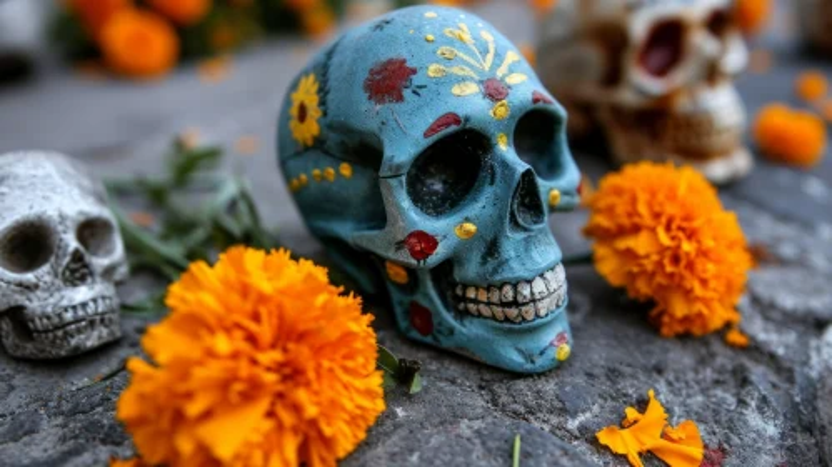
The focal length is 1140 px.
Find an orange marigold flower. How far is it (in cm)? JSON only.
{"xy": [669, 246], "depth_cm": 37.0}
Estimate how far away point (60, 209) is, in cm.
35.8
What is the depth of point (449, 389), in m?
0.350
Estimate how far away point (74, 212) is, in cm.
36.1
